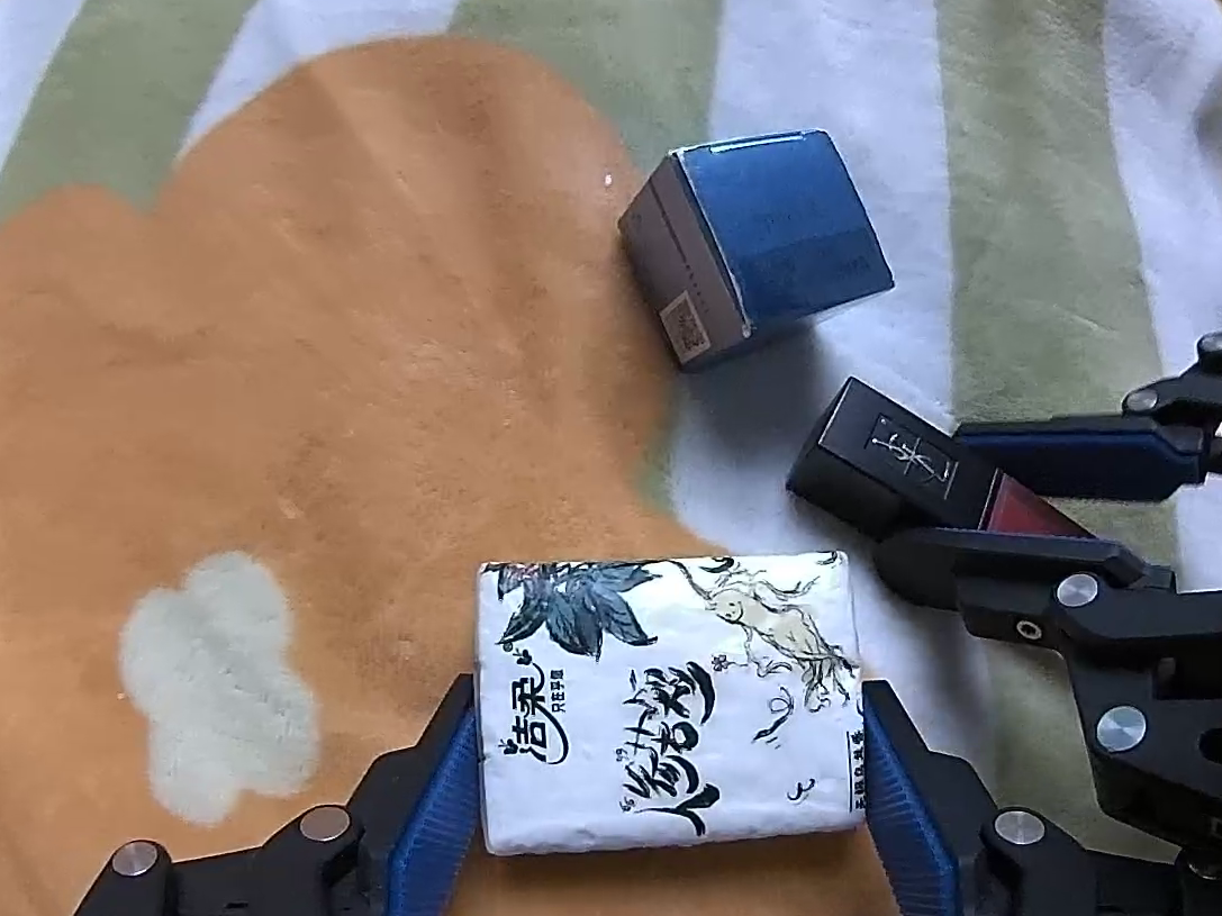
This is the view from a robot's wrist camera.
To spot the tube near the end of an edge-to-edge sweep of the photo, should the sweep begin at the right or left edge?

left

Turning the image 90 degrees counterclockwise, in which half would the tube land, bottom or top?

top

